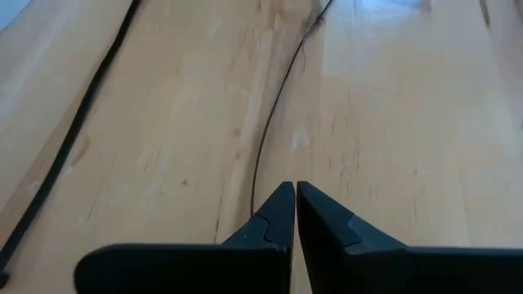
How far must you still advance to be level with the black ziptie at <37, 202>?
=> 1.9 cm
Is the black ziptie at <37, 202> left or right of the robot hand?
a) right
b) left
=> b
